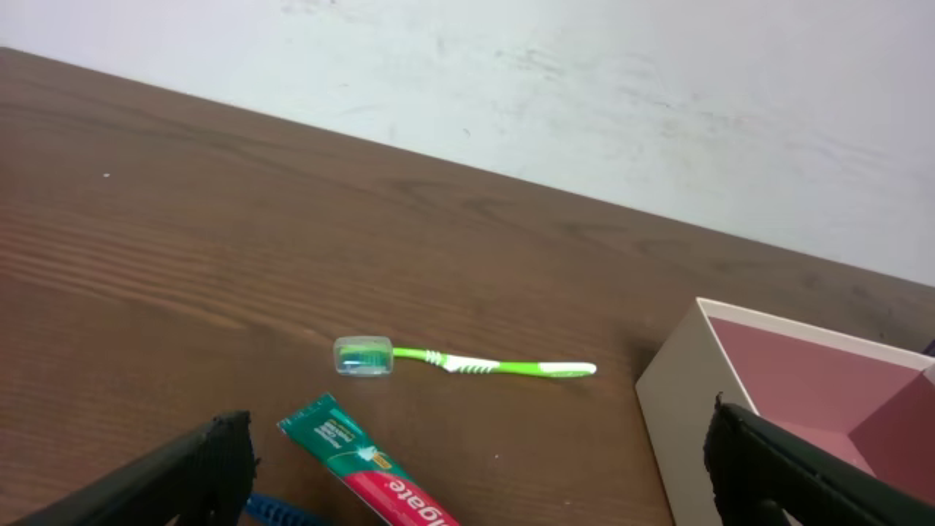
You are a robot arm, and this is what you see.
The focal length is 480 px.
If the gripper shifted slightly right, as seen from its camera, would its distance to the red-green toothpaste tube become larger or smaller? Larger.
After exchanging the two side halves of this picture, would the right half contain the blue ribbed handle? Yes.
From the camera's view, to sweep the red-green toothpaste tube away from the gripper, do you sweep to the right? No.
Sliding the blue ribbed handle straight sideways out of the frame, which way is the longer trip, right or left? Right.
